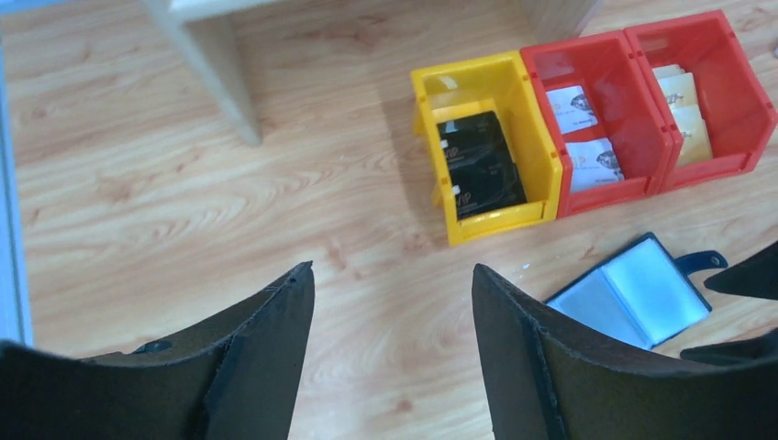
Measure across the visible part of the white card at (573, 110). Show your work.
True size: about 5.5 cm
Edge pixels: (565, 88), (580, 129)
Size in the image = sqrt((580 - 565)^2 + (129 - 88)^2) = 44 px
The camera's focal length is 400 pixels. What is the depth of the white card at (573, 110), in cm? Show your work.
Distance = focal length * true size / size in the image = 400 * 5.5 / 44 = 50.0 cm
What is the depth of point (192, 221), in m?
0.440
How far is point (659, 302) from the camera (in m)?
0.417
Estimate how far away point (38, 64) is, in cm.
47.7
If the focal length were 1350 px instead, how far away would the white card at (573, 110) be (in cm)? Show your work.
Distance = focal length * true size / size in the image = 1350 * 5.5 / 44 = 168.8 cm
